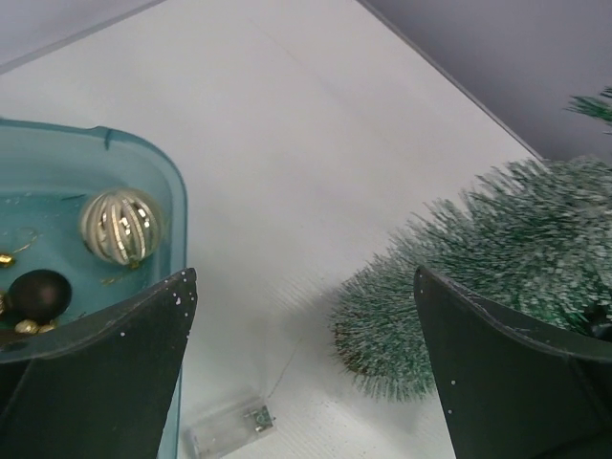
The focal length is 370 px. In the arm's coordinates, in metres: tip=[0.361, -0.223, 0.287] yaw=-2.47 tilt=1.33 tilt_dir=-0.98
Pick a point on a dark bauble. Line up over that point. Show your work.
Dark bauble: at (39, 295)
Going straight down, the gripper lands at: (228, 357)
Gap right in the picture ≈ -0.170 m
Gap up in the picture ≈ 0.039 m
Picture right, in the arm's axes = (cos(yaw), sin(yaw)) = (cos(-2.47), sin(-2.47)) = (-0.783, -0.622)
Picture up, in the arm's axes = (-sin(yaw), cos(yaw)) = (0.622, -0.783)
Move = gap right * picture right + gap up * picture up = -0.170 * (-0.783, -0.622) + 0.039 * (0.622, -0.783) = (0.157, 0.075) m
Goal = tip + move = (0.361, -0.223) + (0.157, 0.075) = (0.518, -0.148) m
Length of the move = sqrt(0.157^2 + 0.075^2) = 0.174 m
Lined up already (within 0.02 m)? 0.174 >= 0.02, so no
